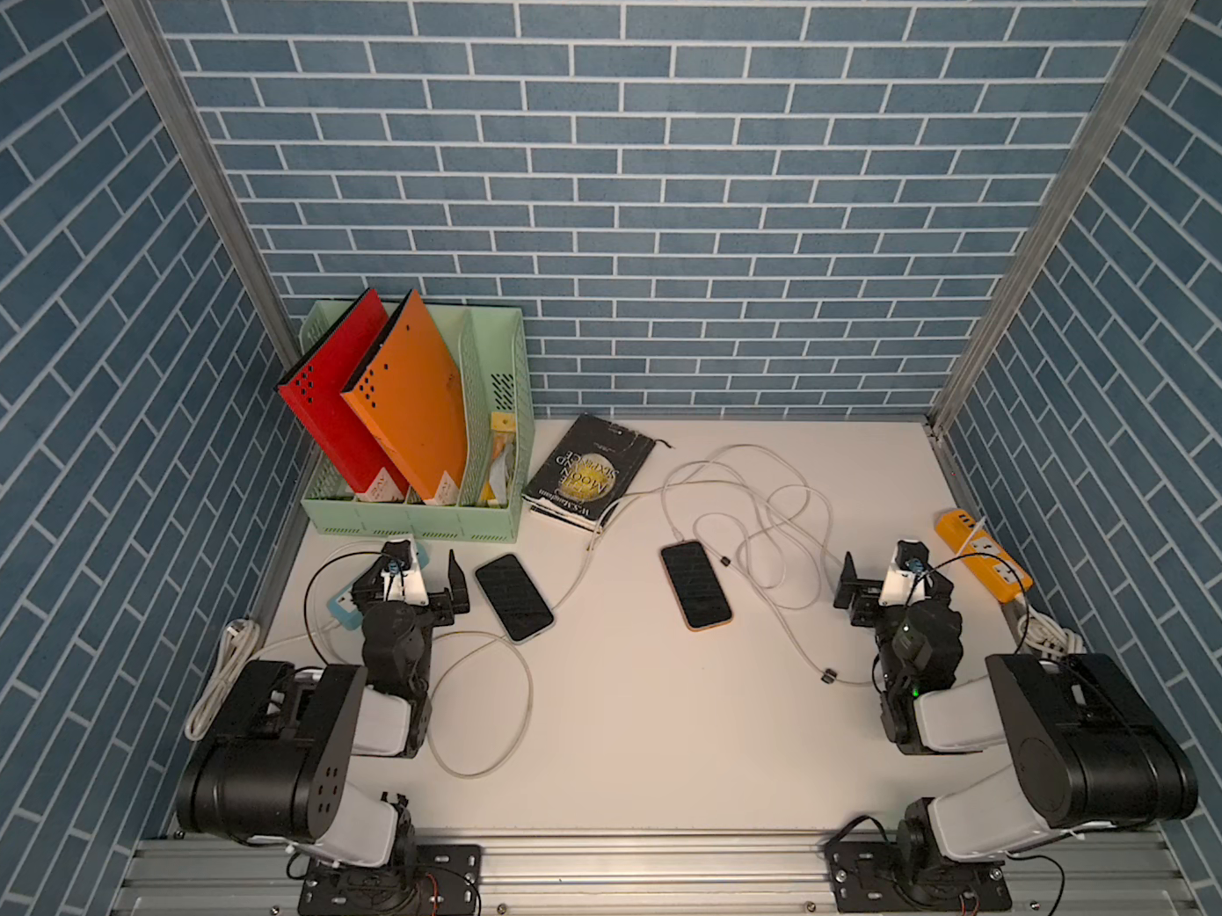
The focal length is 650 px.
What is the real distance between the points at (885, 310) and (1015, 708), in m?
0.76
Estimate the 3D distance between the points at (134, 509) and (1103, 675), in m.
0.99
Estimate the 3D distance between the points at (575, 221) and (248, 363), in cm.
56.2
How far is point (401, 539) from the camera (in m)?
0.78
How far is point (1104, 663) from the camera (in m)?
0.52
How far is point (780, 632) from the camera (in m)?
0.96
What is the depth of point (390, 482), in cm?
104.5
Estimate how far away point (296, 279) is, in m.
1.04
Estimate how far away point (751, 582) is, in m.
1.01
